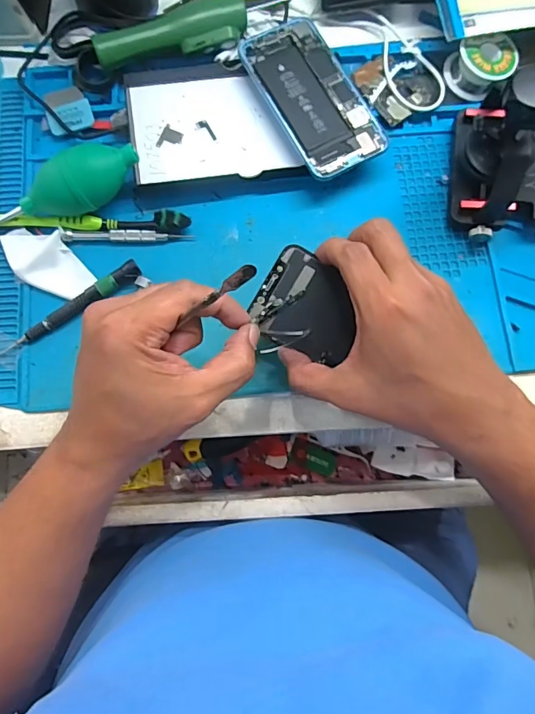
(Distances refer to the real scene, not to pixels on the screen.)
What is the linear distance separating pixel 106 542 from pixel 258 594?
280 millimetres

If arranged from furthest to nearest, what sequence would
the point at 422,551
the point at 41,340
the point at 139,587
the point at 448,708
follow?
the point at 422,551 → the point at 41,340 → the point at 139,587 → the point at 448,708

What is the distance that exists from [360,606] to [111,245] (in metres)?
0.33

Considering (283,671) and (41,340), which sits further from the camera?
(41,340)

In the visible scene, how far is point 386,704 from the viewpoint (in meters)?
0.22

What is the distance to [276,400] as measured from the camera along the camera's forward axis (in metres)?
0.38

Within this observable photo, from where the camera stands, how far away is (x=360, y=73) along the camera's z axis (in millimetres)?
415

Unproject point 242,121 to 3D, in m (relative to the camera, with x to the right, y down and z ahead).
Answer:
(-0.023, -0.214, 0.399)

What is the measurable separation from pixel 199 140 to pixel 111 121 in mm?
84

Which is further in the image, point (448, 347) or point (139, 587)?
point (139, 587)

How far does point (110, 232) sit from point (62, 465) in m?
0.20

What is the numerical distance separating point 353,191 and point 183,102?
17.4 centimetres

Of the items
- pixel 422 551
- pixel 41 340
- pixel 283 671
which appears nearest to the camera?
pixel 283 671

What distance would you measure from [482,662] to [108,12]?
0.56m

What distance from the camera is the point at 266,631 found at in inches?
10.65

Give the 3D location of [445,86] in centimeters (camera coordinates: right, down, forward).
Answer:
(16.5, -25.2, 41.9)

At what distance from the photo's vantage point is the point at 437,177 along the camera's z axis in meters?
0.41

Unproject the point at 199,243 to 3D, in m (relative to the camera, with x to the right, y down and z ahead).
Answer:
(-0.060, -0.101, 0.394)

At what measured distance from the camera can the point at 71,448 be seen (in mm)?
269

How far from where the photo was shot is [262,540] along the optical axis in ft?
1.19

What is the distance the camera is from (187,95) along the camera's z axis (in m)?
0.40

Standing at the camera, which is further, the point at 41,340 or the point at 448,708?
the point at 41,340

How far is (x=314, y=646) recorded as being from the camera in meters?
0.26
